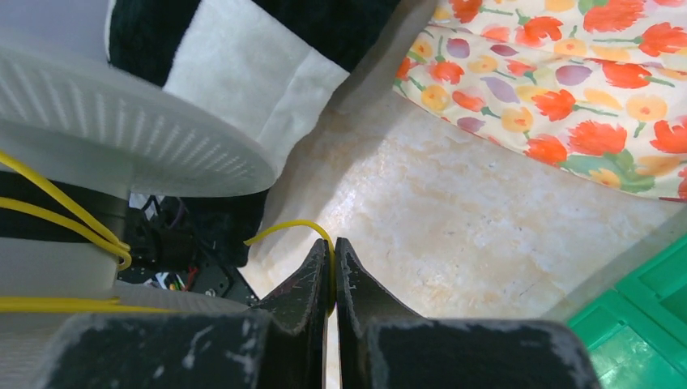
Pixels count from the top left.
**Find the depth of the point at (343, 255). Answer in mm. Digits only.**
118

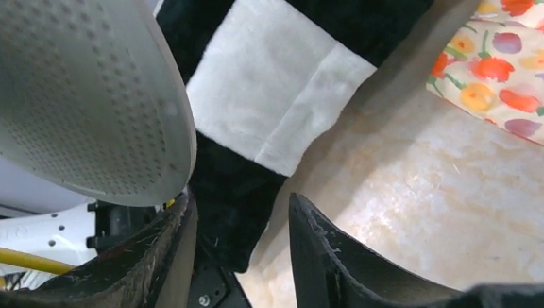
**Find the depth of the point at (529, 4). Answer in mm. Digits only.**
380

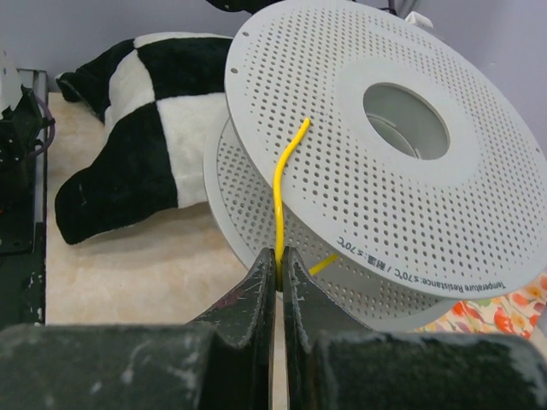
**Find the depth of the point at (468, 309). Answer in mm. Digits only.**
566

